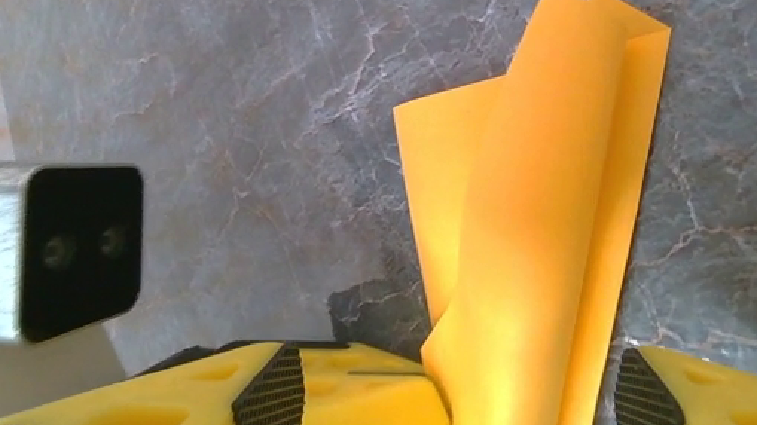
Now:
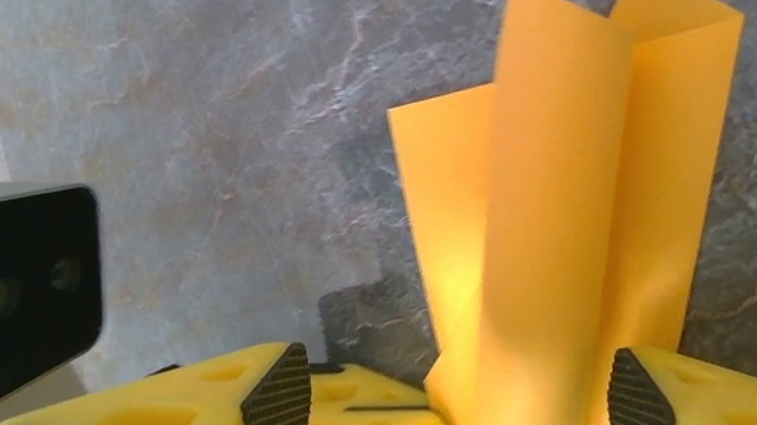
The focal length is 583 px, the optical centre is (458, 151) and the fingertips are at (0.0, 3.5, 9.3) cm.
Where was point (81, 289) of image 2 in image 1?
[124, 255]
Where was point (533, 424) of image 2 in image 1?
[520, 377]
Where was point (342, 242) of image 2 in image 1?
[349, 228]
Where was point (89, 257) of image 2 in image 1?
[134, 229]
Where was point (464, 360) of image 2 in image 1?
[452, 321]
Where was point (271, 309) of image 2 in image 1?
[280, 296]
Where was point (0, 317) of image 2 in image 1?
[58, 269]
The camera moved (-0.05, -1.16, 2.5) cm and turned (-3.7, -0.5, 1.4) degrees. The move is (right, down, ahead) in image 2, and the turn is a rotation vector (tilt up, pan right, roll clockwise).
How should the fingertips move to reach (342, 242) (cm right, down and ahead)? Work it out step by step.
Match in image 1: (349, 228)
Lens distortion: small
With the camera's turn undone = (349, 228) rotated by (3.7, 0.5, -1.4) degrees = (356, 192)
Disparity in y = 192 - 242 = -50 px
Pixels from centre = 192 - 151 = 41 px
Depth = (focal length · move down - pixels from centre · move ahead) / disparity = (583 · (-1.16) - 41 · 2.5) / (-50) = (-676.28 - 102.5) / (-50) = -778.78 / (-50) = 15.6 cm
Right of the camera = (x - centre x) · depth / focal length = (342 - 458) · 15.6 / 583 = -3.1 cm
Down from the camera = (y - centre y) · depth / focal length = (242 - 151) · 15.6 / 583 = 2.4 cm
Offset = (right, down, depth) - fingertips = (-3.1, 2.4, 15.6) - (0.0, 3.5, 9.3) = (-3.1, -1.1, 6.3) cm
If I closed now, would that point be between the fingertips? no
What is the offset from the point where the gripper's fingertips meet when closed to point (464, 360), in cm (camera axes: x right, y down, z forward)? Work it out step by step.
Match in image 1: (452, 321)
Lens distortion: small
With the camera's turn undone = (452, 321) rotated by (3.7, 0.5, -1.4) degrees = (461, 281)
Disparity in y = 281 - 360 = -79 px
Pixels from centre = 281 - 151 = 130 px
Depth = (focal length · move down - pixels from centre · move ahead) / disparity = (583 · (-1.16) - 130 · 2.5) / (-79) = (-676.28 - 325) / (-79) = -1001.28 / (-79) = 12.7 cm
Right of the camera = (x - centre x) · depth / focal length = (464 - 458) · 12.7 / 583 = 0.1 cm
Down from the camera = (y - centre y) · depth / focal length = (360 - 151) · 12.7 / 583 = 4.6 cm
Offset = (right, down, depth) - fingertips = (0.1, 4.6, 12.7) - (0.0, 3.5, 9.3) = (0.1, 1.1, 3.4) cm
If I closed now, would that point be between the fingertips? no
